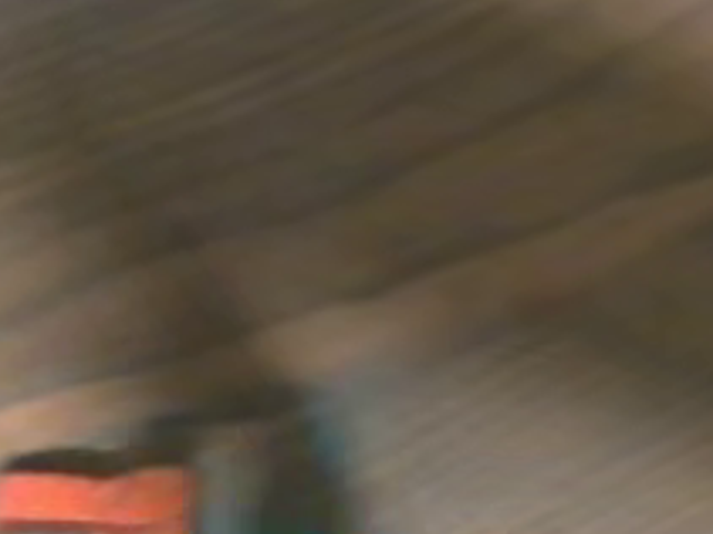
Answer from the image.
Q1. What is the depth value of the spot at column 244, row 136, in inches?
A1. approximately 11.1 inches

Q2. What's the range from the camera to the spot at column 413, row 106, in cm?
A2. approximately 28.8 centimeters

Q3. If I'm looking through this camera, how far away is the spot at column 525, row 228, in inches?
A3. approximately 11.0 inches

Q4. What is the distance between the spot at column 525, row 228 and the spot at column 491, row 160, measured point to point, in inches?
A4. approximately 0.8 inches

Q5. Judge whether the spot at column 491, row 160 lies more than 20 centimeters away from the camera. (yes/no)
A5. yes

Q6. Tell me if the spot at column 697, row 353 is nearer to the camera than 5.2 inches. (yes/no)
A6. no

